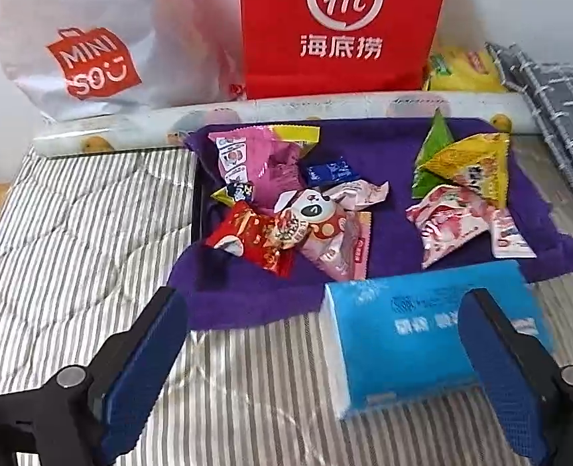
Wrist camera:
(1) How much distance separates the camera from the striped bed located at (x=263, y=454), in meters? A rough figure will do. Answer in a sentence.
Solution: From where the picture was taken, the striped bed located at (x=263, y=454) is about 0.25 m away.
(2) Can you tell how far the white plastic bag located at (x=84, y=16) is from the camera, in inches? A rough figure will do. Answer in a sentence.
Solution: The camera sees the white plastic bag located at (x=84, y=16) at a depth of 13 in.
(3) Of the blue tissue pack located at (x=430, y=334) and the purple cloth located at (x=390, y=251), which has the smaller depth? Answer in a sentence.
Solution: Between the blue tissue pack located at (x=430, y=334) and the purple cloth located at (x=390, y=251), the one closer to the camera is the blue tissue pack.
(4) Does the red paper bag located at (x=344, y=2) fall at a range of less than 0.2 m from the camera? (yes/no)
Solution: No
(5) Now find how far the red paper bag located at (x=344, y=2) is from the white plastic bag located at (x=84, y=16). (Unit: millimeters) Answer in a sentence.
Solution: The red paper bag located at (x=344, y=2) lies at a distance from the white plastic bag located at (x=84, y=16) of about 274 mm.
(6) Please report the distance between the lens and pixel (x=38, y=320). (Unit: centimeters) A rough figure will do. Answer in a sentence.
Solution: Measured from the camera, pixel (x=38, y=320) is 31 cm away.
